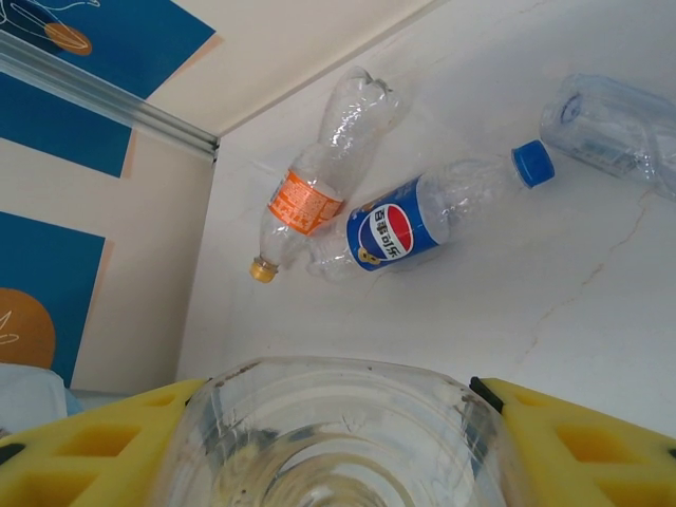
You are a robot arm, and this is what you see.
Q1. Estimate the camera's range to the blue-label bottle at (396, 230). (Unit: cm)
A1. The camera is separated from the blue-label bottle at (396, 230) by 34.1 cm.

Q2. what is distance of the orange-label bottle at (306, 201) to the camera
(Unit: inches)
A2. The distance from the camera to the orange-label bottle at (306, 201) is 17.0 in.

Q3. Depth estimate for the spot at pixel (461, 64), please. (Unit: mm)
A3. Relative to the camera, the spot at pixel (461, 64) sits at a depth of 403 mm.

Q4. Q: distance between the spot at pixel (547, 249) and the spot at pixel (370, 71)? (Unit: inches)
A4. The estimated distance from the spot at pixel (370, 71) to the spot at pixel (547, 249) is 12.4 in.

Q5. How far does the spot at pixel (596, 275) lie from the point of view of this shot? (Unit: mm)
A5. Measured from the camera, the spot at pixel (596, 275) is 275 mm away.

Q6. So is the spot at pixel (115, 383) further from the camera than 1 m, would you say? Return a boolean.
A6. false

